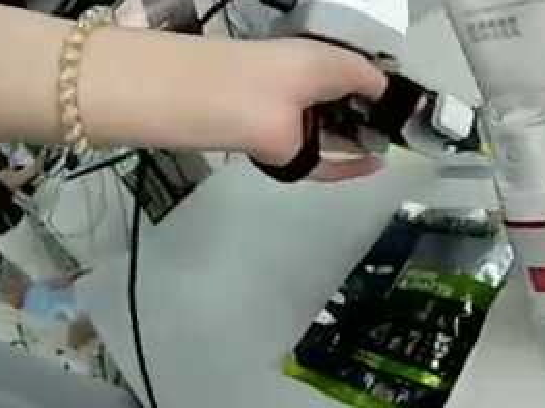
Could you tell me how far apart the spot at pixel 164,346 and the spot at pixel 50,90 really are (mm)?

Roughly 257 mm in a straight line.

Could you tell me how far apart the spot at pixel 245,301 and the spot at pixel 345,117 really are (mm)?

Roughly 169 mm in a straight line.

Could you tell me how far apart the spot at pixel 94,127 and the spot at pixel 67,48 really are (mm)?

Roughly 42 mm in a straight line.

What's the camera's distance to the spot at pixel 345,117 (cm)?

Somewhere near 29.0 cm.

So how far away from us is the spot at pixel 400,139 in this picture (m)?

0.268 m.

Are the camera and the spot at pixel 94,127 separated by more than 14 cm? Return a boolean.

true

